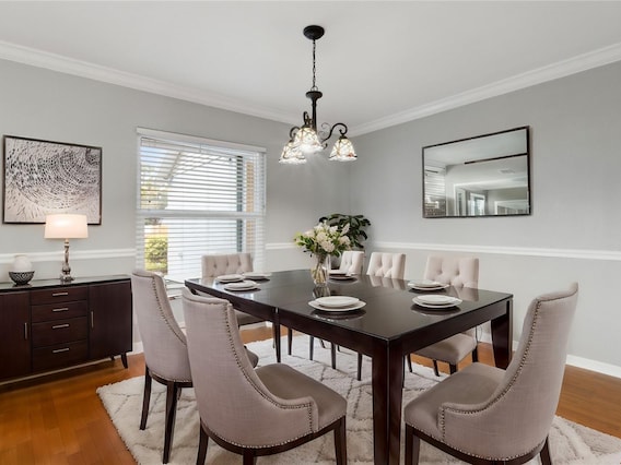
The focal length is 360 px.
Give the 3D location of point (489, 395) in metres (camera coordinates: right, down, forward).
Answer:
(0.79, 0.72, 1.59)

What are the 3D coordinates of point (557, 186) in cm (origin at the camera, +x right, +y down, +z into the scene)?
(227, -43, 332)

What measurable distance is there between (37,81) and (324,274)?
293cm

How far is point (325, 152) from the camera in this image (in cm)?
523

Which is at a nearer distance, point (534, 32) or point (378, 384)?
point (378, 384)

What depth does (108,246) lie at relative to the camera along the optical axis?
347cm

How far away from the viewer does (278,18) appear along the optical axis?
8.31 feet

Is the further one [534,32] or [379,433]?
[534,32]

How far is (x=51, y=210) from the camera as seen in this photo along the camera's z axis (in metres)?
3.15

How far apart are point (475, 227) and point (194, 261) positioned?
3121 millimetres

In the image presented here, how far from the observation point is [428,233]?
14.4 feet

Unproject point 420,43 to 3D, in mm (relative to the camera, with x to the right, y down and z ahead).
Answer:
(873, -1507, 2879)

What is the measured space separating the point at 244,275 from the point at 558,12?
2953 mm

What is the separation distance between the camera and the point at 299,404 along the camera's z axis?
1.44 meters

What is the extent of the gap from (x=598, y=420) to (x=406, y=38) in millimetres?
2953

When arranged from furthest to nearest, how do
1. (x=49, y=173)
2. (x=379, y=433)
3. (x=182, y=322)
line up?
(x=182, y=322) > (x=49, y=173) > (x=379, y=433)

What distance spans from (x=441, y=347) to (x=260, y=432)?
1340 mm

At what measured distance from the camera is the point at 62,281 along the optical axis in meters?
3.02

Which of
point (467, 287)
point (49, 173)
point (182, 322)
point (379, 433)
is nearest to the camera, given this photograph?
point (379, 433)

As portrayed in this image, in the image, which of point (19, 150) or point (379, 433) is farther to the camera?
point (19, 150)

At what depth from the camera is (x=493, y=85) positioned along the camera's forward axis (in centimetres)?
368

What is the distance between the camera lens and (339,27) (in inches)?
105

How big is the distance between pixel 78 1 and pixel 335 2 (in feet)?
5.46
